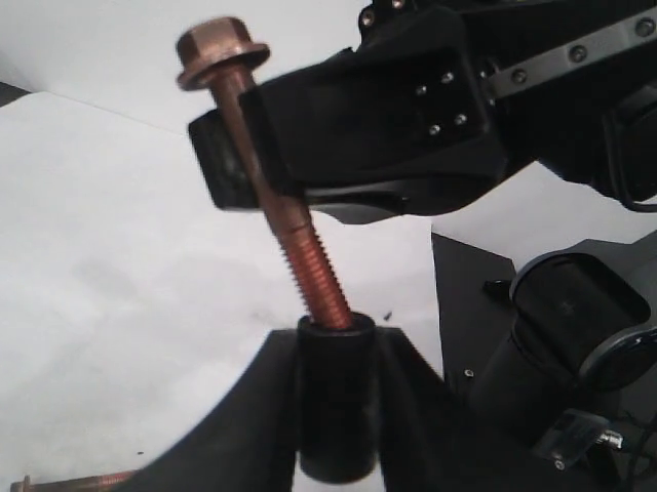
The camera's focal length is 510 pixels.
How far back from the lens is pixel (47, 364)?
35.9 centimetres.
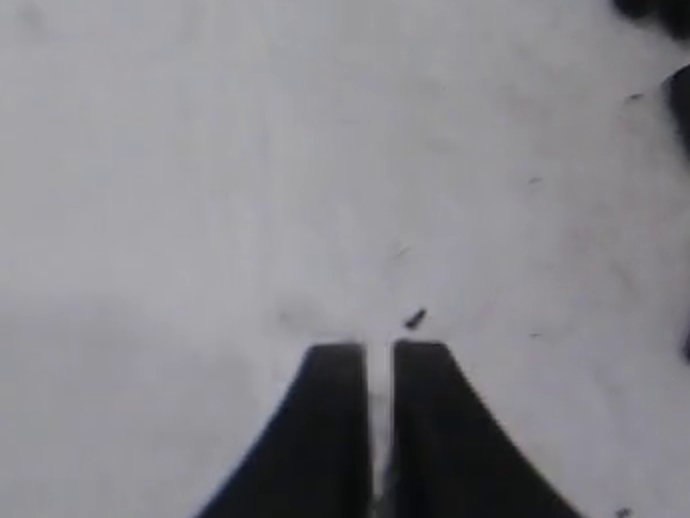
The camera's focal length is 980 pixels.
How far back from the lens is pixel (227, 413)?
24.0 centimetres.
